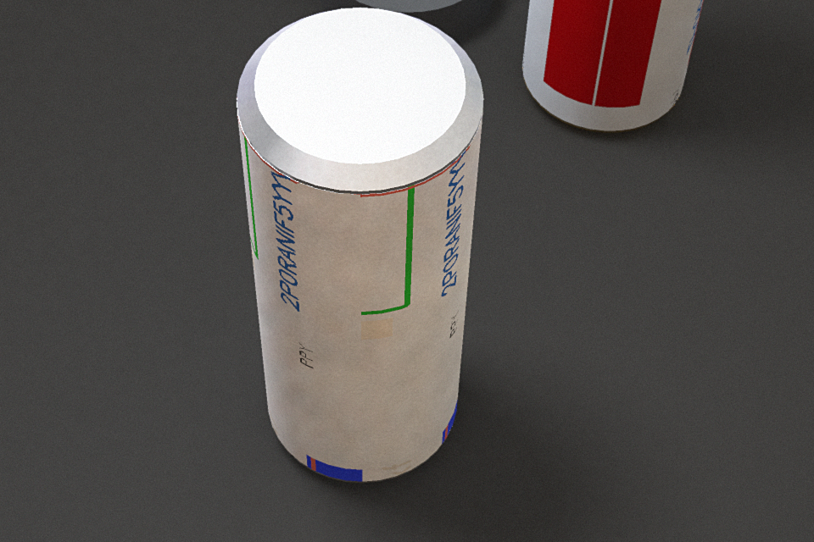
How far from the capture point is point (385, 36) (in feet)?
1.11

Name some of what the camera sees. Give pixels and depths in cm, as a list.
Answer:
- can (360, 234): 32.8 cm

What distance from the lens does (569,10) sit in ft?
1.51

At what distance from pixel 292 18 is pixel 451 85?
21.0cm

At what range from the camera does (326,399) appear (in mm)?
386

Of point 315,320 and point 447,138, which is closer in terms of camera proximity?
point 447,138

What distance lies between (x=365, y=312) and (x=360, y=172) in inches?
1.85

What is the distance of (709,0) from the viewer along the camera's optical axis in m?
0.54

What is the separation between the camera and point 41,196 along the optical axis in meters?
0.48

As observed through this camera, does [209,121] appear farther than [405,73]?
Yes

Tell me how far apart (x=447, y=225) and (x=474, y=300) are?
12.2 centimetres

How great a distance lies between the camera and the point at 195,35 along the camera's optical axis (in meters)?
0.52

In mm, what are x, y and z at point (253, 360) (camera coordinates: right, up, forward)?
(-44, -26, 446)

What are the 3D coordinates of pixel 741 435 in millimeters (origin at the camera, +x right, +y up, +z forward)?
(94, -46, 434)

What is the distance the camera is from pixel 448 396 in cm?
40.8

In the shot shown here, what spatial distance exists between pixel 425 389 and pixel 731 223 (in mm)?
138

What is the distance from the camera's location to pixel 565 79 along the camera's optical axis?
1.580ft

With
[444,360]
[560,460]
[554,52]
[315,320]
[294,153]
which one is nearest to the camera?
[294,153]
